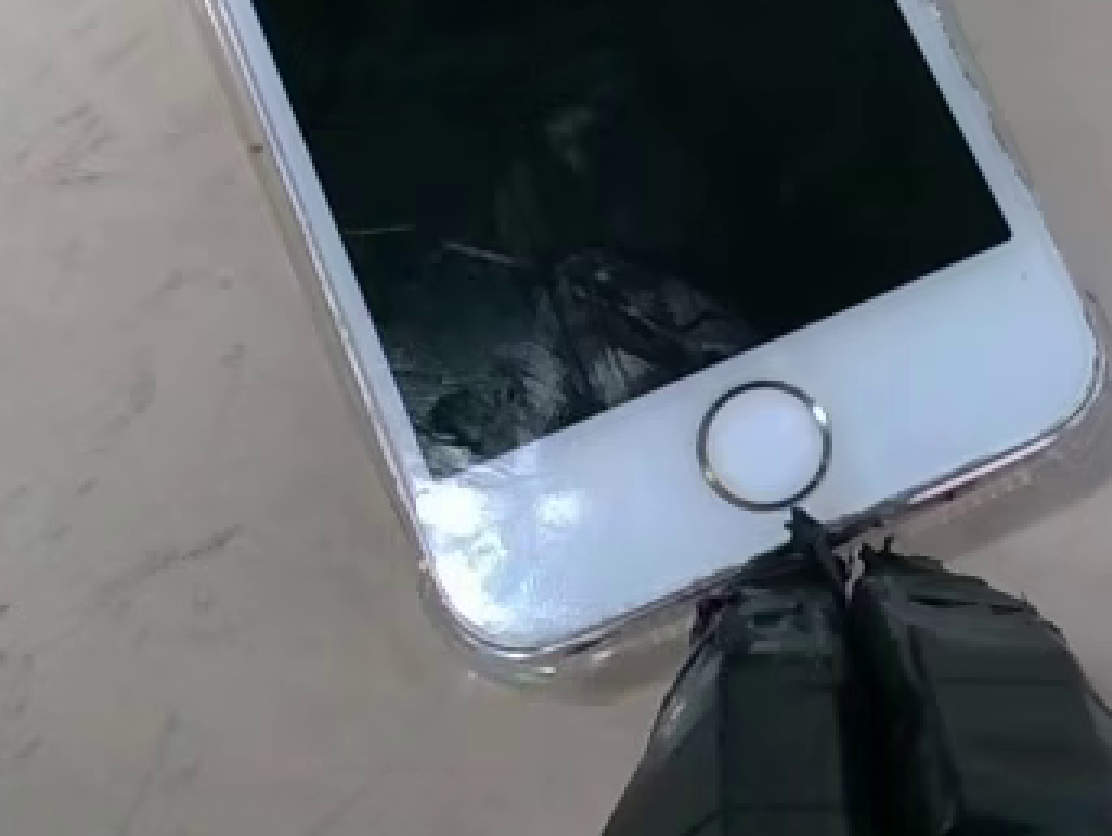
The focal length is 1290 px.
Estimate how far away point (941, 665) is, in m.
0.075
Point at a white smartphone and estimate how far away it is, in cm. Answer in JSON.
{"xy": [668, 235], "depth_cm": 10.7}
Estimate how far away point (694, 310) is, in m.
0.106
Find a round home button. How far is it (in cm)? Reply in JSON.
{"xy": [762, 434], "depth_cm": 10.5}
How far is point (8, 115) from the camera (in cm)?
12.0
